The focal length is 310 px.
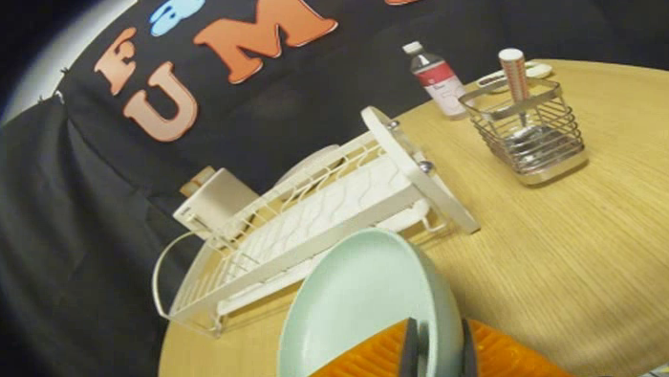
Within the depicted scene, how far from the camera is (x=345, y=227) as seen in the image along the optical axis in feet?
0.901

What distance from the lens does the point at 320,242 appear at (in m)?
0.286

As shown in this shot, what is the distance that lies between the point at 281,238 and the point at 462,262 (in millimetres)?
287

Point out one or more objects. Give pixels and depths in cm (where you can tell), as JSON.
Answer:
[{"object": "white wire dish rack", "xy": [305, 223]}, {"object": "spoon", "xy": [517, 90]}, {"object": "pale green plate", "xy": [362, 300]}, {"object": "white cap", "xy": [412, 48], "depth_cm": 47.6}, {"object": "wooden table", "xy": [649, 243], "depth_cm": 12.5}, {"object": "wire basket", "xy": [528, 128]}]

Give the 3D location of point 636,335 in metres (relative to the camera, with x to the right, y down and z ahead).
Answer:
(0.161, 0.094, 0.092)

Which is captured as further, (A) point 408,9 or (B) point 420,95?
(B) point 420,95

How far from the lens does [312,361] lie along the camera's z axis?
0.724ft

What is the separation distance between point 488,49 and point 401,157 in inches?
26.81

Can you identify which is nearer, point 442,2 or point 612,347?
point 612,347

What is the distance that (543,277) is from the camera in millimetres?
176

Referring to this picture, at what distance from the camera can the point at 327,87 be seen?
80.2cm

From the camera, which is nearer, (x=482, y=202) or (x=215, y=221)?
(x=482, y=202)

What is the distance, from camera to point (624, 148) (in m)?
0.203

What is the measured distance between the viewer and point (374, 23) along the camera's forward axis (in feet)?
2.269

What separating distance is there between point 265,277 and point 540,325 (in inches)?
10.48

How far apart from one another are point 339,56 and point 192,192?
524 mm

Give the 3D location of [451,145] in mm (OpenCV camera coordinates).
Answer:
(171, -76, 441)

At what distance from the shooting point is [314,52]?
0.752 metres
